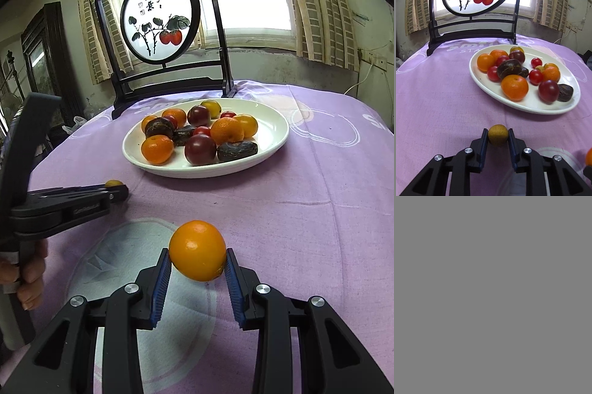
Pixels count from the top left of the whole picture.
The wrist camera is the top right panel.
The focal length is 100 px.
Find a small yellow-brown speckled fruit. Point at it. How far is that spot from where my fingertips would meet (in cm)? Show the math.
Where the fingertips would meet: pixel (497, 133), depth ~ 13.1 cm
Small yellow-brown speckled fruit: pixel (498, 136), depth ~ 10.6 cm
Ahead = object depth - fingertip depth = 10.6 - 13.1 = -2.5 cm
Right of the fingertips ~ 0.1 cm
Down from the fingertips ~ -0.3 cm
Total distance = sqrt(ahead**2 + right**2 + down**2) = sqrt((-2.5)**2 + 0.1**2 + (-0.3)**2) = 2.5 cm
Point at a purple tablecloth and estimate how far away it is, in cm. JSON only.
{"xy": [433, 97], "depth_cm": 16.3}
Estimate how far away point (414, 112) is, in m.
0.14
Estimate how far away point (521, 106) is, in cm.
12.2
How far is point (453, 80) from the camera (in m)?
0.19
